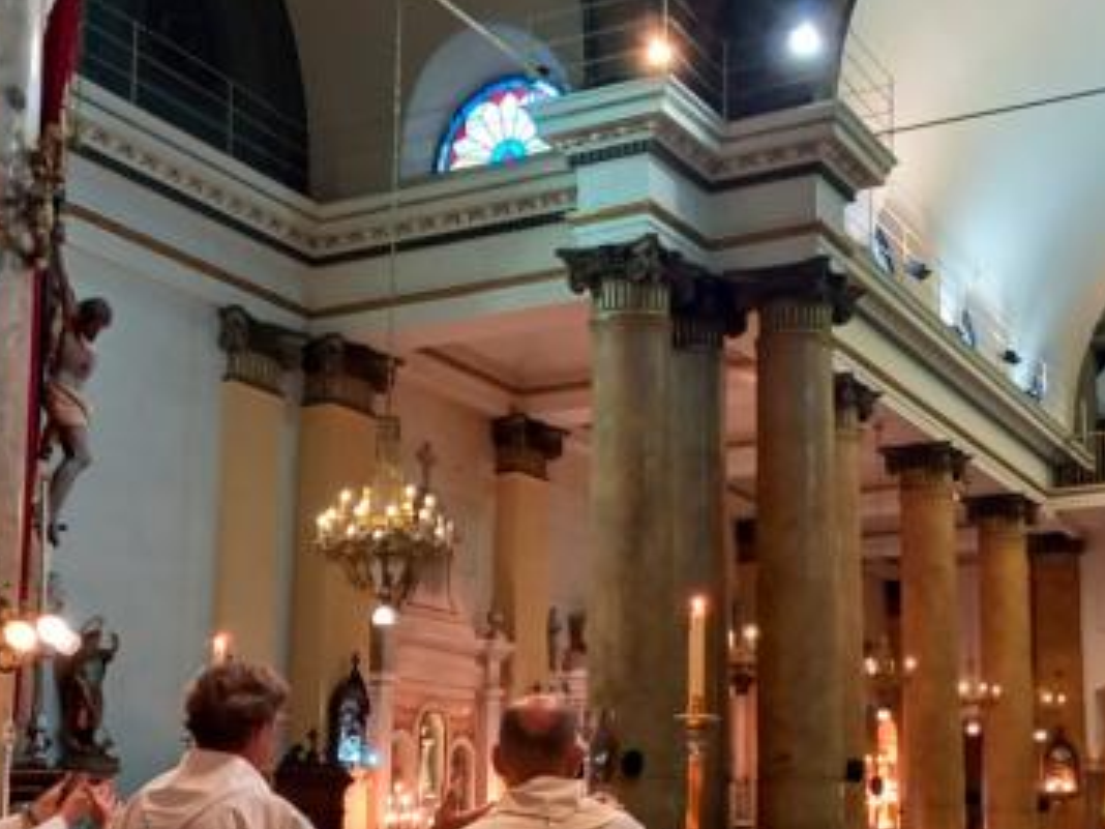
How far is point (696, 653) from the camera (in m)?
4.82
